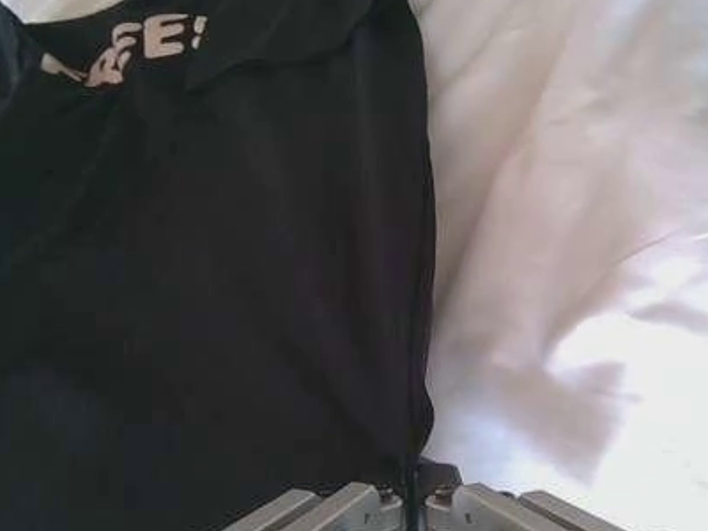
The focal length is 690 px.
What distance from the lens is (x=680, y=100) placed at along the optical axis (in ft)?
0.983

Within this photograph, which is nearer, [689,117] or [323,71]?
[689,117]

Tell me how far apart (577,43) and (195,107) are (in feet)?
0.822

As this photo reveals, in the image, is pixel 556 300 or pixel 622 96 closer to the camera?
pixel 556 300

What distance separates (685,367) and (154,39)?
478 millimetres

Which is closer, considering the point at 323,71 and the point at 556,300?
the point at 556,300

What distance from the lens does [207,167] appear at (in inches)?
16.66

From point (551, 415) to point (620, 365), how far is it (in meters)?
0.029

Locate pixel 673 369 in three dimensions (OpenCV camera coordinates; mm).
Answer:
(108, 35, 228)

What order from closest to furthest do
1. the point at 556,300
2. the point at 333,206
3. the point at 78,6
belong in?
the point at 556,300
the point at 333,206
the point at 78,6

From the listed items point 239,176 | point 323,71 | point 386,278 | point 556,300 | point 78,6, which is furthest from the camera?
point 78,6

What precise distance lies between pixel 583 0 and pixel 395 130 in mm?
129

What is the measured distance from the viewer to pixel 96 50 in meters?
0.576

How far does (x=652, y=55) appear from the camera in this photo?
327mm

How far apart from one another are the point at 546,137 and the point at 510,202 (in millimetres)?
39

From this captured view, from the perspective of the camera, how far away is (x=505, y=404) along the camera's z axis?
0.819 feet

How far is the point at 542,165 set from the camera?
0.312 metres

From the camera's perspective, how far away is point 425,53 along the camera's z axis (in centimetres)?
44.7

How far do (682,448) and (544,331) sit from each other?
6.5 cm

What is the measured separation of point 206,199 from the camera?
403 millimetres

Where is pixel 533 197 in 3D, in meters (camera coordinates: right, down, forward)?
(0.079, -0.029, 0.304)

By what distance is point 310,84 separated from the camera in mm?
440

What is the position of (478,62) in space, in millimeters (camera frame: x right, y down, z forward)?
(73, -117, 409)
